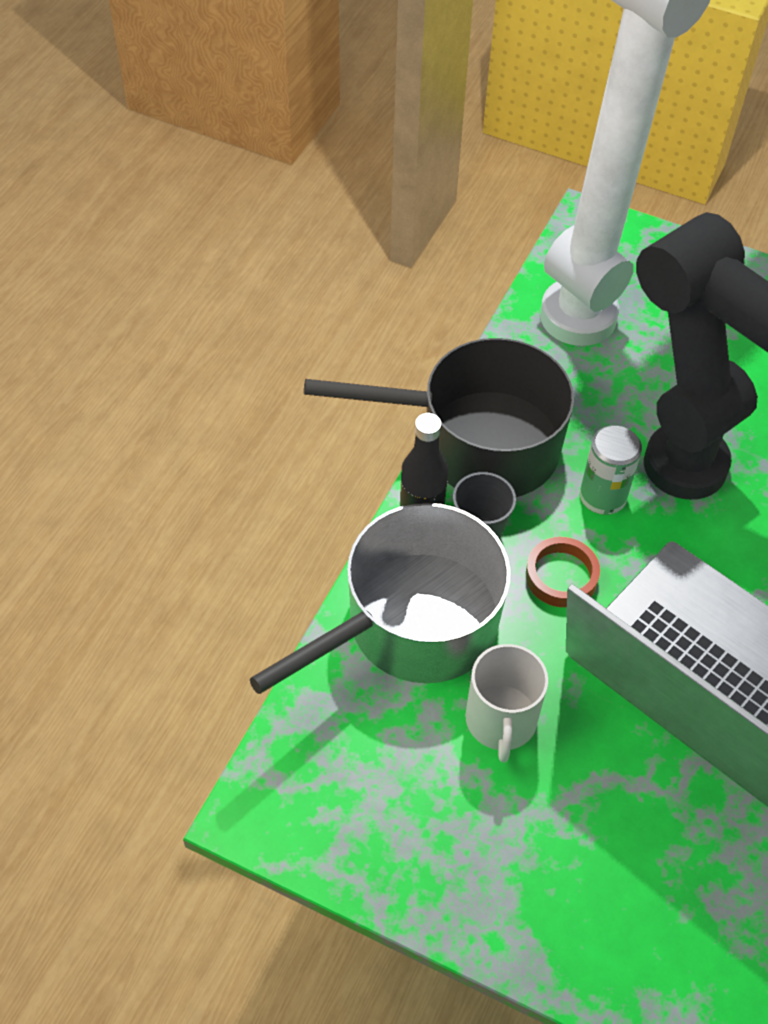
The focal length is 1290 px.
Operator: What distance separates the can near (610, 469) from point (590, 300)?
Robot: 0.30 m.
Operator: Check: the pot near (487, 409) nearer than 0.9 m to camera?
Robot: No.
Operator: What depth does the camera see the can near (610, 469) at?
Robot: 1.69 m.
